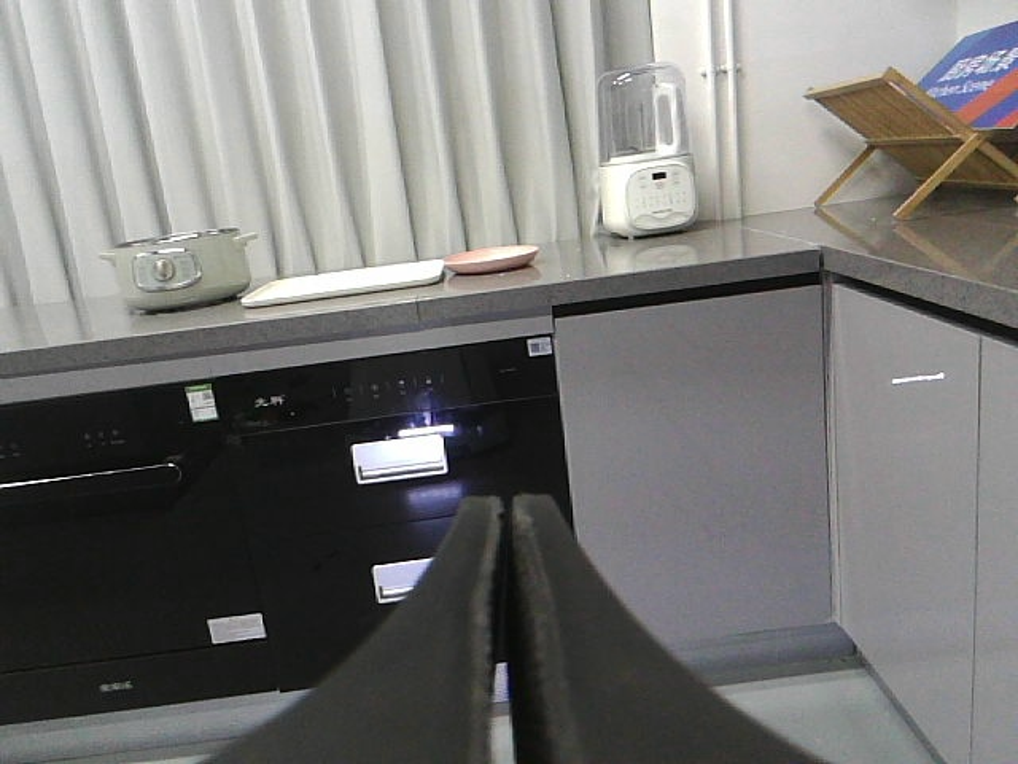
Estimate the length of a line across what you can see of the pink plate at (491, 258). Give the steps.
Physical span: about 17.8 cm
Opposite edges: (446, 266), (536, 252)
Span in the image = sqrt((536 - 446)^2 + (266 - 252)^2) = 91 px
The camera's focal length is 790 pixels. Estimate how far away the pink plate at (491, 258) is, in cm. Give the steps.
Distance from the camera = focal length * physical span / span in the image = 790 * 17.8 / 91 = 154.5 cm
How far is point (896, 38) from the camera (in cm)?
185.1
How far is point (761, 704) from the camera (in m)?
1.479
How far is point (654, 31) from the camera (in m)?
1.839
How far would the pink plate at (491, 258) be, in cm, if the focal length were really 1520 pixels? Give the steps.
Distance from the camera = focal length * physical span / span in the image = 1520 * 17.8 / 91 = 297.3 cm
